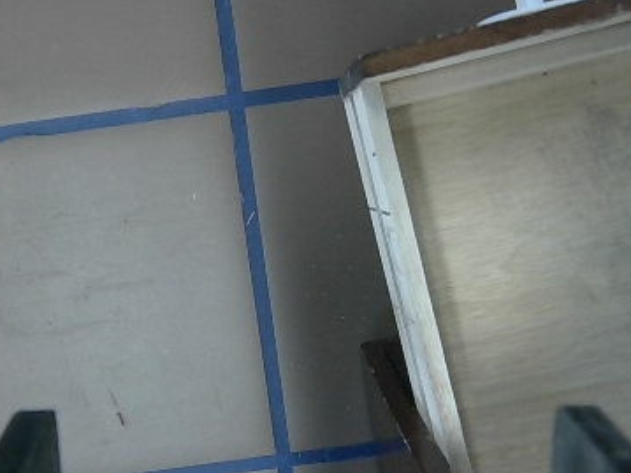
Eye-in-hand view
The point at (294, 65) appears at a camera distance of 50.0 centimetres.
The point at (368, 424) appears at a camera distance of 54.6 centimetres.
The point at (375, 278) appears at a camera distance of 52.9 centimetres.
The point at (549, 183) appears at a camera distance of 40.8 centimetres.
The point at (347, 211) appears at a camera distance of 51.9 centimetres.
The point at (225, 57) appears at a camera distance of 49.5 centimetres.
